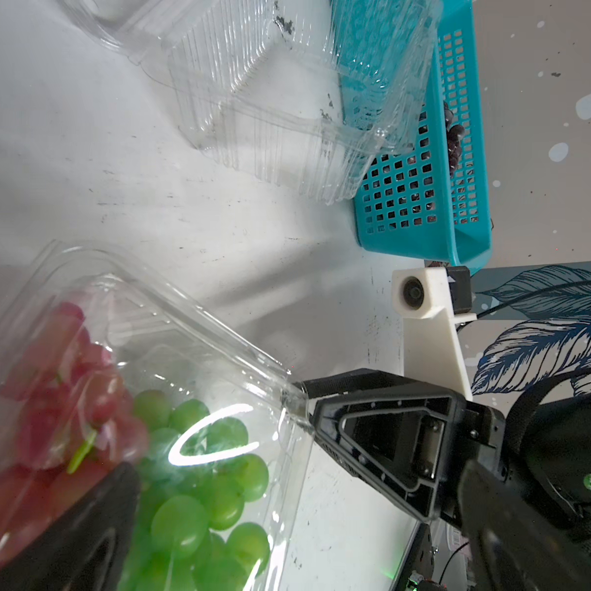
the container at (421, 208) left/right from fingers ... 4.6 inches right
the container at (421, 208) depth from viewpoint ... 12.1 inches
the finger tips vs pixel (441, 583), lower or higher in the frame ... higher
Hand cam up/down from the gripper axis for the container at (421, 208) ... up
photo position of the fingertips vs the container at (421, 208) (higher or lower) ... lower
